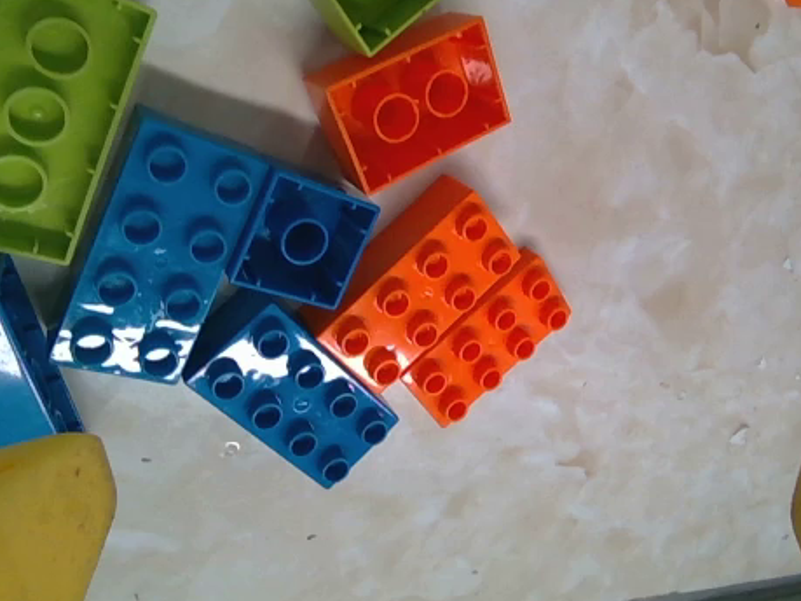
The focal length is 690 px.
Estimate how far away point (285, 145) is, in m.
0.192
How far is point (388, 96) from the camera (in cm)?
17.8
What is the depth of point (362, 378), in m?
0.208
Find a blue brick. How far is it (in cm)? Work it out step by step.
Position in the image: (257, 366)
Edge pixels: (249, 431), (323, 349)
Size in the image = sqrt((323 - 249)**2 + (431 - 349)**2) = 110 px
Actual size ~ 3.0 cm
Depth = focal length * actual size / size in the image = 690 * 3.0 / 110 = 18.8 cm
